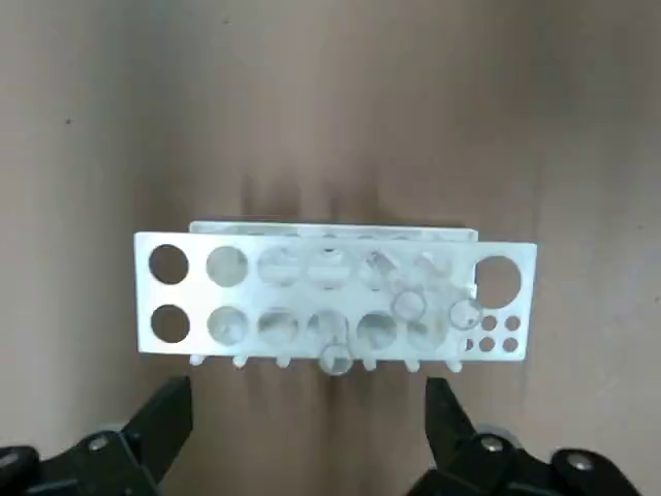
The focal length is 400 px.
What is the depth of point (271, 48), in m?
0.294
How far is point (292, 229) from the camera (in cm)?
31.0
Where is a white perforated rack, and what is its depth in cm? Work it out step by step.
Position in the image: (338, 295)
Edges: (138, 293), (530, 305)
Size in pixels = √((530 − 138)² + (305 − 293)²) = 392 px
True size ≈ 22.1 cm
Distance = focal length × true size / size in pixels = 400 × 22.1 / 392 = 22.6 cm
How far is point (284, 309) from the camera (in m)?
0.225
